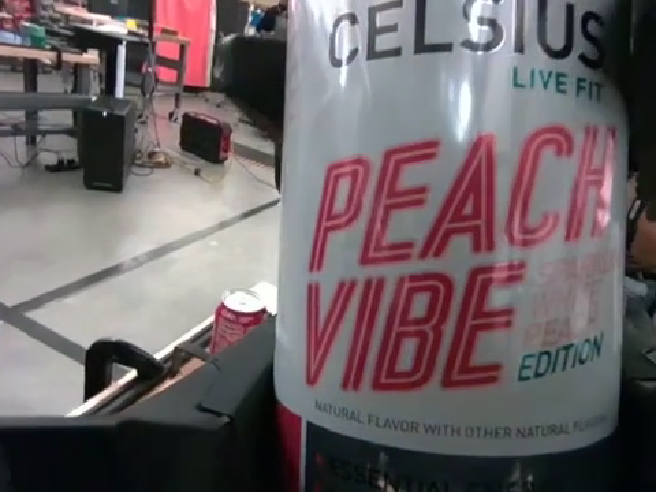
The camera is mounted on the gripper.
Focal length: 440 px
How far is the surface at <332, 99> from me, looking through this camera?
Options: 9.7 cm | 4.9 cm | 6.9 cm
6.9 cm
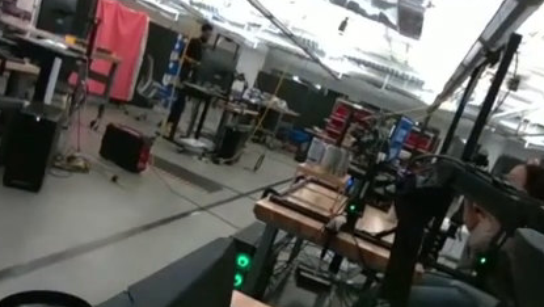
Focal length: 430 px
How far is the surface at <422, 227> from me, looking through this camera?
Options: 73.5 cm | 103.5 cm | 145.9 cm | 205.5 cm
73.5 cm
